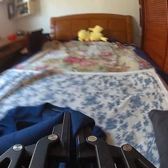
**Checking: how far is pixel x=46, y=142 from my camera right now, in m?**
Estimated at 0.07m.

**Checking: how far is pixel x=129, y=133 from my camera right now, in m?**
Estimated at 0.37m.

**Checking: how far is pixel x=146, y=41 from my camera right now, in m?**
Estimated at 1.30m.

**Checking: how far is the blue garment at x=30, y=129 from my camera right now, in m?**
Estimated at 0.17m.

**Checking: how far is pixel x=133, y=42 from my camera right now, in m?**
Estimated at 1.72m.

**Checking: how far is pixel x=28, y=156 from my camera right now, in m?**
Estimated at 0.06m.

